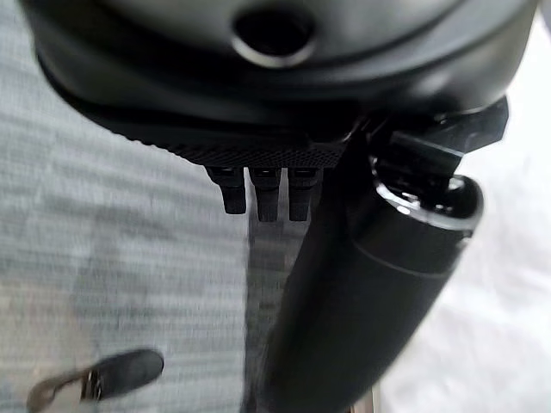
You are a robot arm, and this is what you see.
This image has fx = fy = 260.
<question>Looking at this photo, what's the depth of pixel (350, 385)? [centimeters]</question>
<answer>Approx. 8.0 cm</answer>
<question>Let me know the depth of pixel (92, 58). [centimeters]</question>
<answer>Approx. 4.9 cm</answer>
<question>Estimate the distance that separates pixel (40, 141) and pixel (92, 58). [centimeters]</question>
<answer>Approx. 68.1 cm</answer>
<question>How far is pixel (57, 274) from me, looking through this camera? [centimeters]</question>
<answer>Approx. 48.8 cm</answer>
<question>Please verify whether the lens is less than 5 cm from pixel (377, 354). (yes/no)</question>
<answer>No</answer>
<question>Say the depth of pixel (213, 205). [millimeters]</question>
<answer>Approx. 657 mm</answer>
